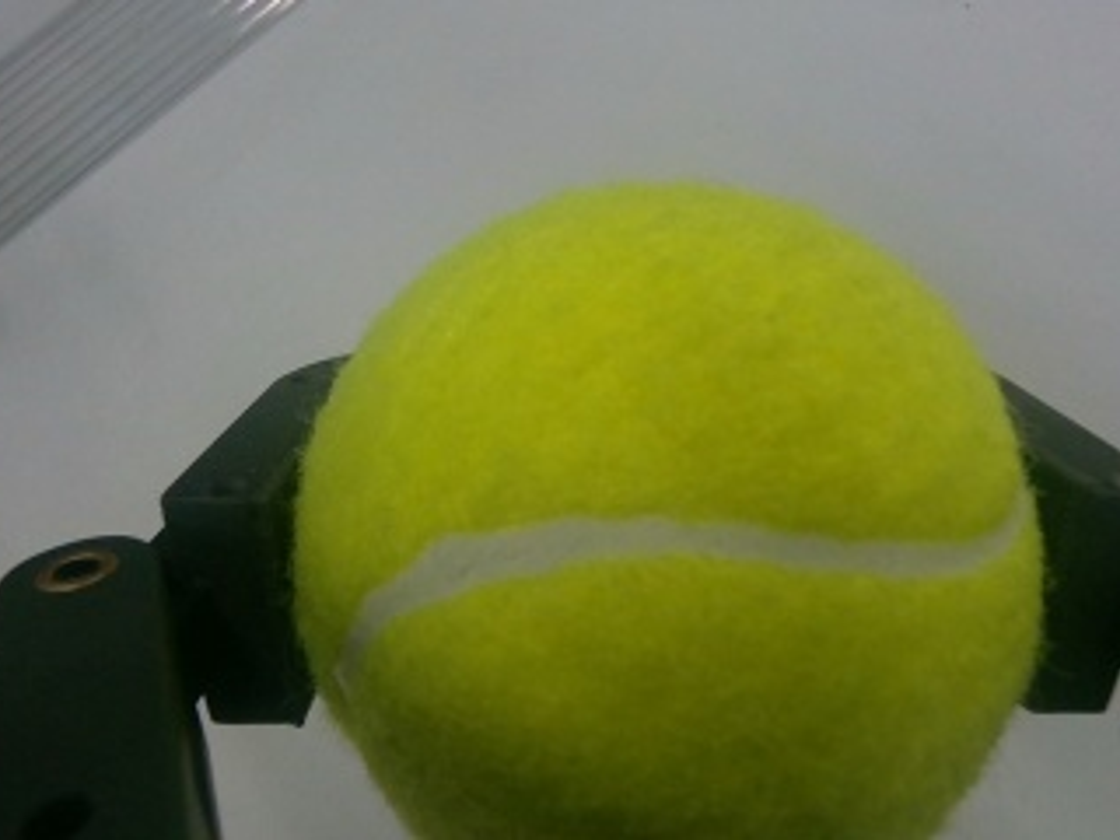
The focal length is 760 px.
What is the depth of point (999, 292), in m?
0.198
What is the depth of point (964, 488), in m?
0.062
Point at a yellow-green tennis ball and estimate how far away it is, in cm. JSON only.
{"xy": [666, 565], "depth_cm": 5.6}
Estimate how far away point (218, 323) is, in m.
0.250
